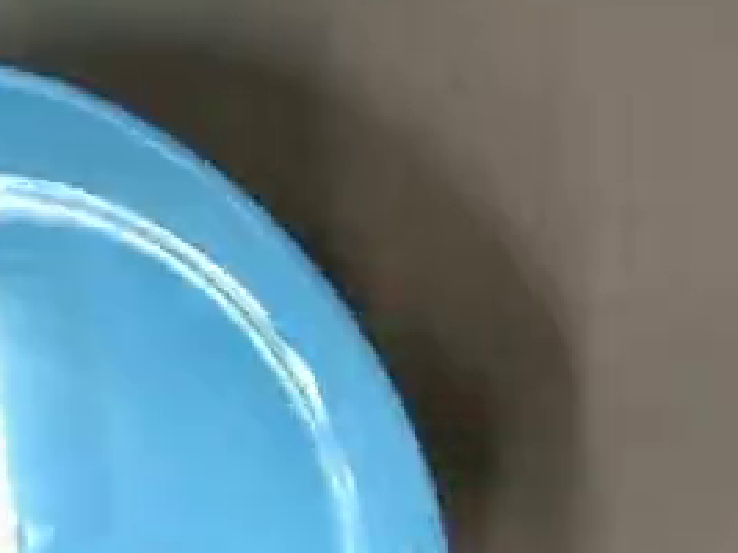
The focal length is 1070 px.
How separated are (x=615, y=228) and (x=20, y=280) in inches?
4.67

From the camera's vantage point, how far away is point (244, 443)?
21.1cm

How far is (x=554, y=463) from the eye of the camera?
0.645 feet

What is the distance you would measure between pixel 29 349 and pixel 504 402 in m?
0.099

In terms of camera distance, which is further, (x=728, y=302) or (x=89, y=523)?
(x=89, y=523)

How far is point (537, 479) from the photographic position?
198mm

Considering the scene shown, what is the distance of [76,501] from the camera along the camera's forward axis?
0.225 metres

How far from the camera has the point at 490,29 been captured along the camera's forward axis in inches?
7.46

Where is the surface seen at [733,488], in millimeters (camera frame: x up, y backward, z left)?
(-38, -187, -65)

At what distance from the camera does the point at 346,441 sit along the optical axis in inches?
7.92

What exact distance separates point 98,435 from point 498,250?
0.092 metres

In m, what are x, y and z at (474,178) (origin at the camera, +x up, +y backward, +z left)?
(0.017, -0.194, -0.019)

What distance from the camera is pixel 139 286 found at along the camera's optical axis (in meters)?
0.212

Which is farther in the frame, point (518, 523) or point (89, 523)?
point (89, 523)

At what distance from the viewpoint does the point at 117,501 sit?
22.2cm

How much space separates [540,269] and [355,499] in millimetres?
56

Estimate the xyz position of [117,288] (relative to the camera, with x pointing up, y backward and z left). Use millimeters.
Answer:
(-3, -214, 49)

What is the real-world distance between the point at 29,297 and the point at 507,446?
0.332ft

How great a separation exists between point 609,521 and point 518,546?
1.8cm

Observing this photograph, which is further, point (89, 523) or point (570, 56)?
point (89, 523)

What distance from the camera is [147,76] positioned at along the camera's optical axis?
20.9cm
